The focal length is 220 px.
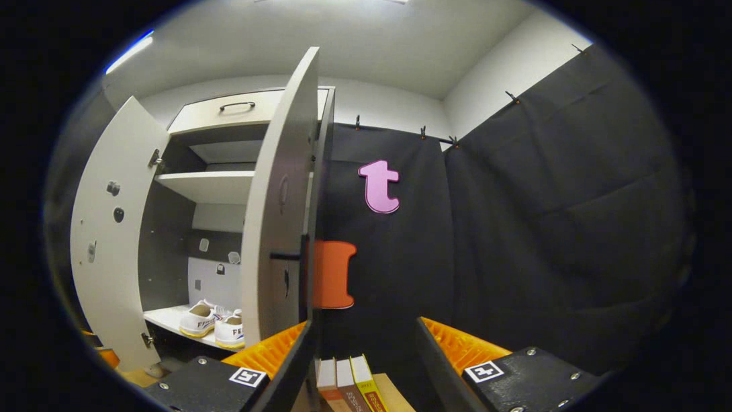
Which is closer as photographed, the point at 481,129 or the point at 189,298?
the point at 189,298

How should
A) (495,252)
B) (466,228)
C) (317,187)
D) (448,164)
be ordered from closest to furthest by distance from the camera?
(317,187) → (495,252) → (466,228) → (448,164)

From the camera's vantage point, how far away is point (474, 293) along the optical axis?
28.14 inches

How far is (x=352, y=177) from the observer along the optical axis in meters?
0.953

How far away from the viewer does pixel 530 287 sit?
487 mm

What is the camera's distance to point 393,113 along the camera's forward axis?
1.701m

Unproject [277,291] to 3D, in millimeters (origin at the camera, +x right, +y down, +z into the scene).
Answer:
(-95, 102, 199)

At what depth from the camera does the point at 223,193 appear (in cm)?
55.6

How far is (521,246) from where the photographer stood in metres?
0.578

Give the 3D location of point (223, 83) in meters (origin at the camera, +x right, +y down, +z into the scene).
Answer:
(-1.478, -1.523, 1.537)

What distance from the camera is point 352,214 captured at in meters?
0.887

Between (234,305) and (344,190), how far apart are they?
0.682m

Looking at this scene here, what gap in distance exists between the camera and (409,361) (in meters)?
0.662

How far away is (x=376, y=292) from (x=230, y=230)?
61.2 cm

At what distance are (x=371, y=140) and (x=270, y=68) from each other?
1.624 m

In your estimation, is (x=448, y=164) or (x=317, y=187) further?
(x=448, y=164)

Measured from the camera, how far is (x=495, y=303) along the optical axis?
0.598m

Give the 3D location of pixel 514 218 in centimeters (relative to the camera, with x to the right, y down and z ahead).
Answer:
(53.2, 4.1, 63.8)

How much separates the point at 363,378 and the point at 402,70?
2364 millimetres

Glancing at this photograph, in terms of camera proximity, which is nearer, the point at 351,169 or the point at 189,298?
the point at 189,298

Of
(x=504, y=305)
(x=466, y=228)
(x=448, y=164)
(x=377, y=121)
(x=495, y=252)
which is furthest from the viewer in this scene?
(x=377, y=121)

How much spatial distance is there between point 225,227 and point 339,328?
0.619m

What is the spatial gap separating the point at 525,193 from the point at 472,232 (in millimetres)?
313
